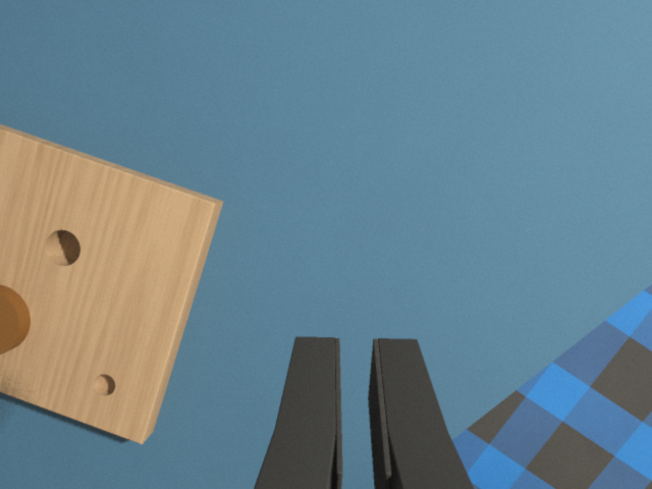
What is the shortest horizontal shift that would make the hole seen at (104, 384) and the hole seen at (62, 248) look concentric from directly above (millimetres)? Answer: 59 millimeters
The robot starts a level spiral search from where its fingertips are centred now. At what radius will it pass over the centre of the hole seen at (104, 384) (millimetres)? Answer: 125 millimeters
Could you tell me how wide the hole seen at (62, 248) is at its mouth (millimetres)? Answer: 15 millimeters
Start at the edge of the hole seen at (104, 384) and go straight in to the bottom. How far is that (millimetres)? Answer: 5 millimeters
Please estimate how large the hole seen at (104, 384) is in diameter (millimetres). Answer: 9 millimeters
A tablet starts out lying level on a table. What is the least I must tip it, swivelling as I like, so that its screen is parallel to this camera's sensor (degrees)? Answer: 10°
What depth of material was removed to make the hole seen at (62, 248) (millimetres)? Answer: 12 millimeters
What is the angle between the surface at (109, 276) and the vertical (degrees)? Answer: 90°
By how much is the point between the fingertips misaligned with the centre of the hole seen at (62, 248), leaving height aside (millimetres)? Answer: 125 millimeters
